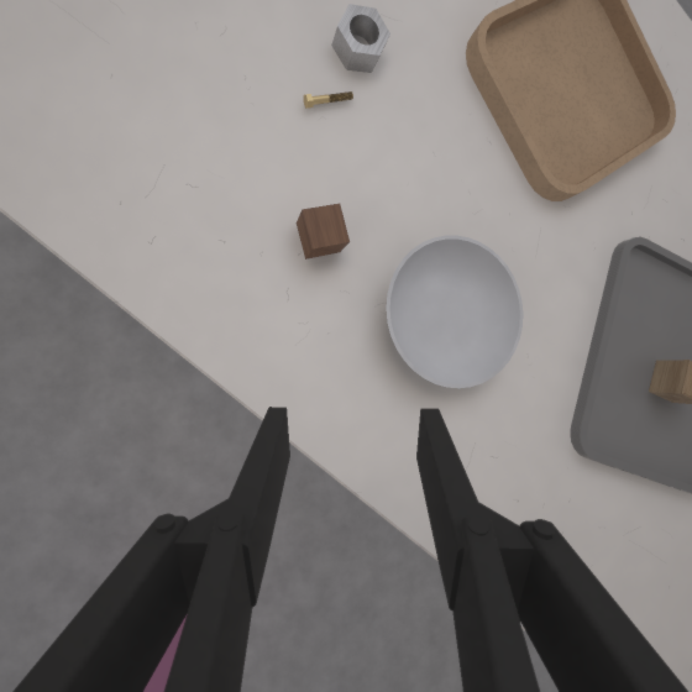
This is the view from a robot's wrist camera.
nearest to cam (the cube @ x=323, y=230|the tray @ x=625, y=366):
cube
the bolt @ x=326, y=99 camera range (cm):
32
the nut @ x=365, y=29 camera depth (cm):
33
distance from camera to the bowl @ x=455, y=312 (cm):
35
